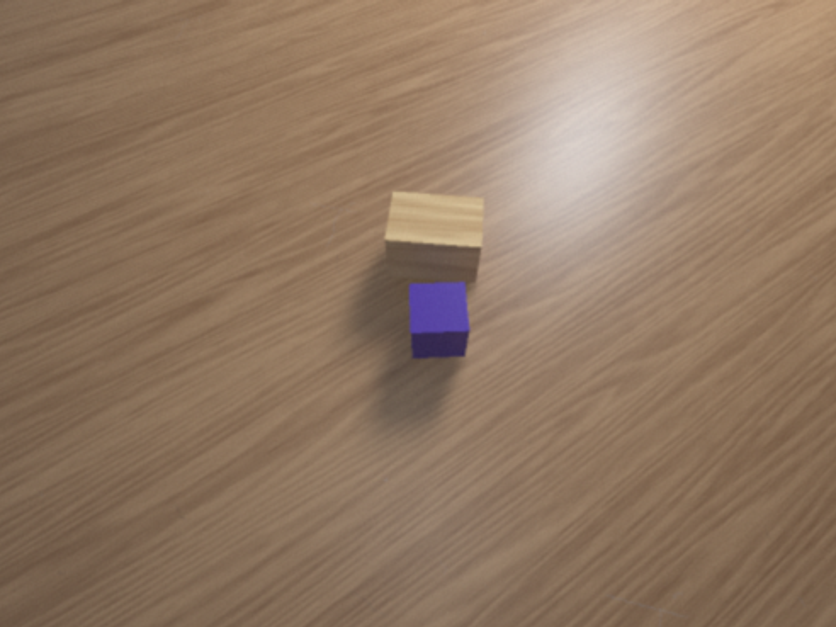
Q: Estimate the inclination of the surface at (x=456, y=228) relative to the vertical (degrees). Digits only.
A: 90
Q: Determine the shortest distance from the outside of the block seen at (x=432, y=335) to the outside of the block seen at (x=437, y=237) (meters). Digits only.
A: 0.021
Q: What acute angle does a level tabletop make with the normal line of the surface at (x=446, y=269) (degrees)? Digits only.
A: 0
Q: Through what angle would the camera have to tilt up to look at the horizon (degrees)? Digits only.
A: 59
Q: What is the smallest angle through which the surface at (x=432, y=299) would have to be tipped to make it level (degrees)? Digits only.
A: 0
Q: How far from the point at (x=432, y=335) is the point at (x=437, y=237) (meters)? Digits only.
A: 0.059
